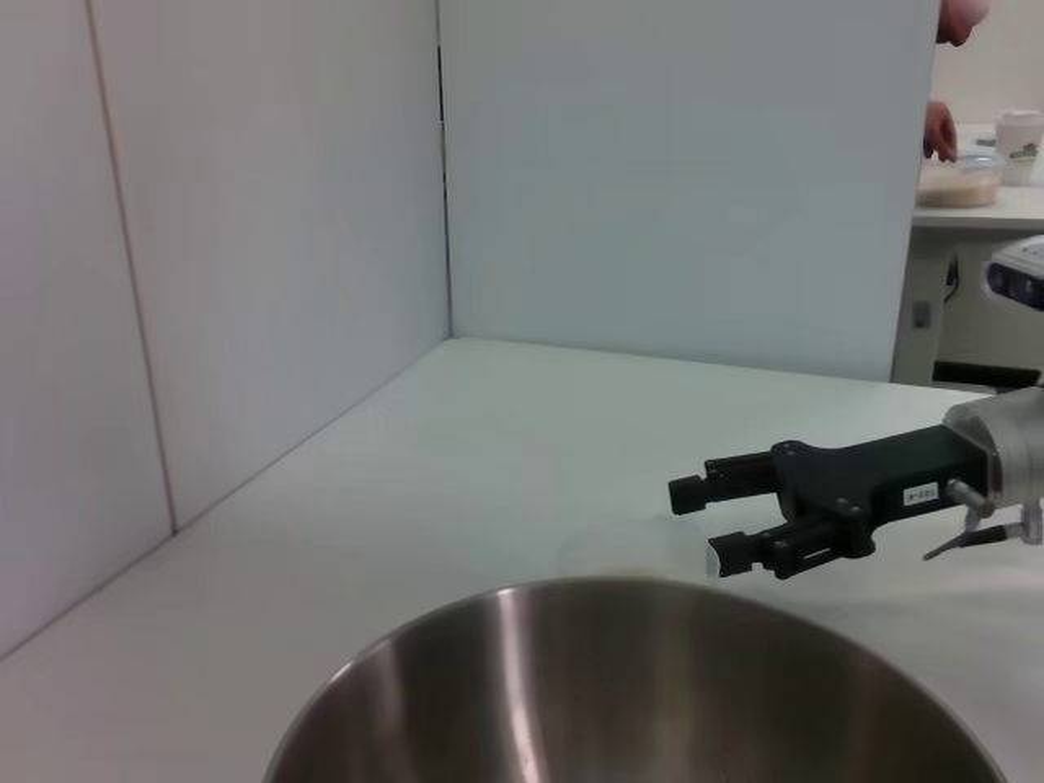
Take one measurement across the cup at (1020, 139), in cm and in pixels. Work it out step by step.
Actual span ≈ 13.3 cm
Edge pixels: (1020, 111), (1020, 185)
Span in the image = 185 - 111 = 74 px
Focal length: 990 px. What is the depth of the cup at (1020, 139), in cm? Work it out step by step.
Depth = focal length * actual span / span in the image = 990 * 13.3 / 74 = 177.9 cm
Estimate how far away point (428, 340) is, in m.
0.911
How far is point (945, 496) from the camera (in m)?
0.481
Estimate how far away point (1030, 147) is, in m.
1.724
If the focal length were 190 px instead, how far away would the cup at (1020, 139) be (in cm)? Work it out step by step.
Depth = focal length * actual span / span in the image = 190 * 13.3 / 74 = 34.1 cm
